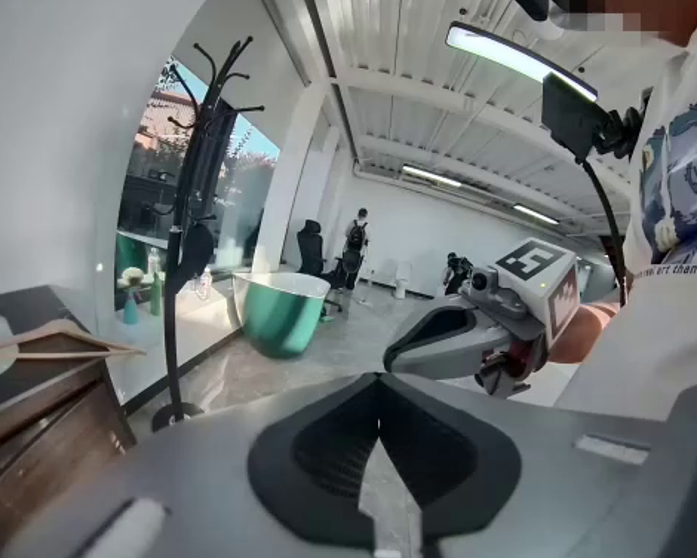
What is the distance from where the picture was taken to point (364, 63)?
1658 mm

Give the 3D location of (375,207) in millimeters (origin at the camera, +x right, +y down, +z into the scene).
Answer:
(515, -1396, 4181)

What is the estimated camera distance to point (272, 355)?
1.673 meters

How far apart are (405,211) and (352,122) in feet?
6.357

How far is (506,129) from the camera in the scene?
5.574ft

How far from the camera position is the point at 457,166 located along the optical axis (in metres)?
3.164

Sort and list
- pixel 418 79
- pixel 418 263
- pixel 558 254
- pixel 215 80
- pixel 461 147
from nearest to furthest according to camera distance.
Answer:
pixel 558 254, pixel 215 80, pixel 418 79, pixel 461 147, pixel 418 263

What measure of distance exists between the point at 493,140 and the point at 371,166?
7.676ft

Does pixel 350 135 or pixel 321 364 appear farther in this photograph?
pixel 350 135

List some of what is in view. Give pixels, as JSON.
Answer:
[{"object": "hanger", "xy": [43, 342]}]

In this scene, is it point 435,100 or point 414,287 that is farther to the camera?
point 414,287

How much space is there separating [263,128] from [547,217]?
468.3 centimetres

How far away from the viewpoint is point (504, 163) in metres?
2.613

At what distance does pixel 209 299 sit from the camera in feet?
4.802

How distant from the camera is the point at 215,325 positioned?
1.511 m

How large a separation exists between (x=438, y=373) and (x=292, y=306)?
4.194 ft

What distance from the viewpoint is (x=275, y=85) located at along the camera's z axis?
1.434m

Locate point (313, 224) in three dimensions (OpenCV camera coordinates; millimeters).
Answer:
(-463, -704, 2890)
